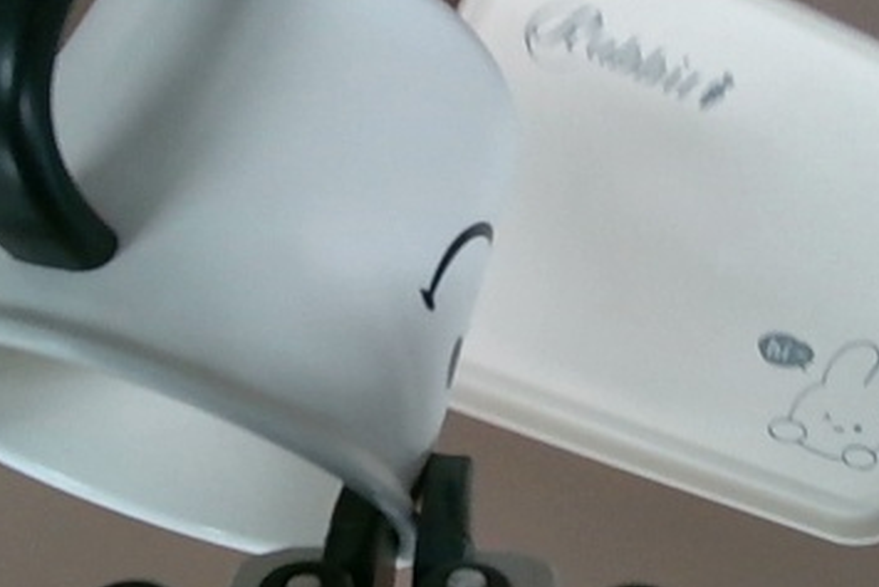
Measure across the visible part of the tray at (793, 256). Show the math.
True size: about 22.1 cm
Opposite edges: (627, 470), (838, 22)
Size in pixels = sqrt((838 - 627)^2 + (470 - 22)^2) = 495 px
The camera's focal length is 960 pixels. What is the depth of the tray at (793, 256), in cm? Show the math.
Depth = focal length * true size / size in pixels = 960 * 22.1 / 495 = 42.9 cm
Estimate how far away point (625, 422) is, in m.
0.45
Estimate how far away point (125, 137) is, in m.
0.13
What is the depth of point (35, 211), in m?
0.11
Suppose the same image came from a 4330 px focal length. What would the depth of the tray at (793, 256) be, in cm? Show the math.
Depth = focal length * true size / size in pixels = 4330 * 22.1 / 495 = 193.3 cm
